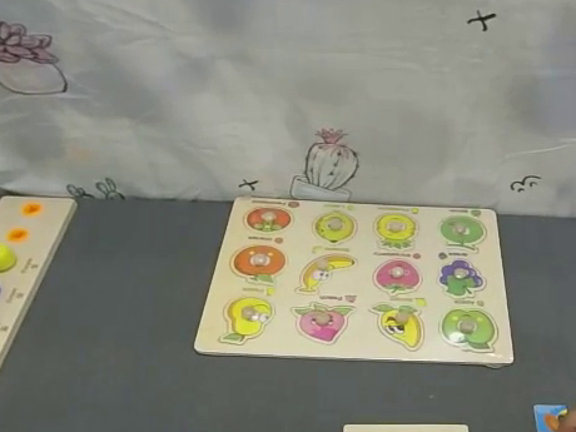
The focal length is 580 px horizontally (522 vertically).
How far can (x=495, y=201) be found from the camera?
65.5 centimetres

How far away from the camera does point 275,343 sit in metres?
0.549

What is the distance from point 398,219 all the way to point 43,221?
0.381m

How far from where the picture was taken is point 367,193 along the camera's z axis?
26.76 inches

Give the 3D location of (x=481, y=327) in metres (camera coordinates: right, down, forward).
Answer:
(0.187, 0.119, 0.540)

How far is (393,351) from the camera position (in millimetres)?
531

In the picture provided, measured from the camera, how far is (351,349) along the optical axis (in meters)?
0.538

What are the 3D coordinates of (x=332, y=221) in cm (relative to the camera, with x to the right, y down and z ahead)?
(5.0, 0.7, 66.7)

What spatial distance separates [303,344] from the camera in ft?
1.788

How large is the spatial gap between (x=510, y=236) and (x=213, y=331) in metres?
0.341

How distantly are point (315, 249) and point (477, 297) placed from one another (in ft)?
0.596

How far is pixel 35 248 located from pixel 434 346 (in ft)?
1.386

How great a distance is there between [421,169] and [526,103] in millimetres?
137

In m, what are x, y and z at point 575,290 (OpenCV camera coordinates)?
(0.299, 0.082, 0.566)

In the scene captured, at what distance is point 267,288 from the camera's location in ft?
1.975

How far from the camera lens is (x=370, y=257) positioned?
2.047 ft

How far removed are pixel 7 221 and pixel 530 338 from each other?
561 millimetres

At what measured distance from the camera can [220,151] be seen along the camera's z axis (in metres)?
0.671
